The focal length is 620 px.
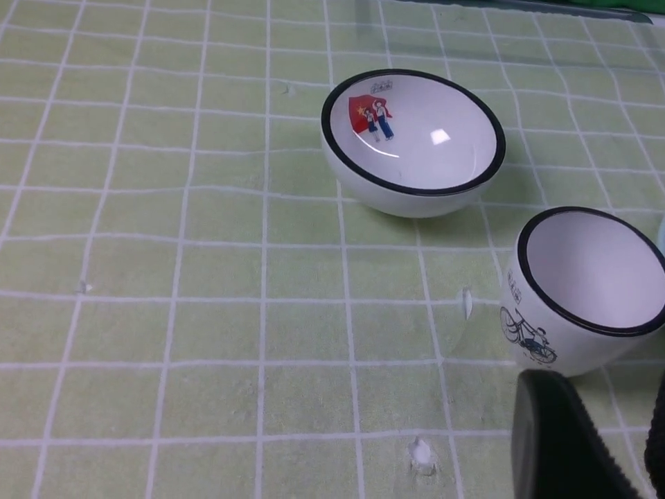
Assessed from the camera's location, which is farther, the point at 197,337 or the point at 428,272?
the point at 428,272

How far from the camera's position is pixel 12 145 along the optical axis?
1.305 ft

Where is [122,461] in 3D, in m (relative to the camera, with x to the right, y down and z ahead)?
(-0.094, 0.095, 0.289)

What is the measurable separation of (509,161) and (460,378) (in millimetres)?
178

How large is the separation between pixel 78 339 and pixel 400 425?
0.545 feet

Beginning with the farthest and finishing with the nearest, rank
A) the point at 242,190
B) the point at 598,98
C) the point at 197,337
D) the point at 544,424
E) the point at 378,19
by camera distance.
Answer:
1. the point at 378,19
2. the point at 598,98
3. the point at 242,190
4. the point at 197,337
5. the point at 544,424

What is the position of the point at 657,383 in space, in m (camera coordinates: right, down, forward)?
(0.180, 0.075, 0.338)

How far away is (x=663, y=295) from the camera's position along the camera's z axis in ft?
0.928

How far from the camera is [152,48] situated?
18.54 inches

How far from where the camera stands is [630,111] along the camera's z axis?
19.16 inches

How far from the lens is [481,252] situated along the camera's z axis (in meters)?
0.383

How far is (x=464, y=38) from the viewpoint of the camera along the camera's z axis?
20.63 inches

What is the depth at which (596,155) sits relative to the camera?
0.450m

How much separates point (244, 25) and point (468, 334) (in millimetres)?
309

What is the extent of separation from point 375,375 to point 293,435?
0.053 meters

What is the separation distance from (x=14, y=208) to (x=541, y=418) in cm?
34.9

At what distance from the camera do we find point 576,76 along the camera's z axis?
508 millimetres

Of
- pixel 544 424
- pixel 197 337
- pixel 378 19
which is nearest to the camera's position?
pixel 544 424

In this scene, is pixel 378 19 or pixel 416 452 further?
pixel 378 19

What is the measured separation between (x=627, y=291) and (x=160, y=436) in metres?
0.235

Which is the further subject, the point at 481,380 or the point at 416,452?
the point at 481,380

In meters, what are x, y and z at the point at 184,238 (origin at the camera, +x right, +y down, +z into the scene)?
(-0.085, -0.006, 0.368)

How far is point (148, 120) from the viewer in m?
0.424
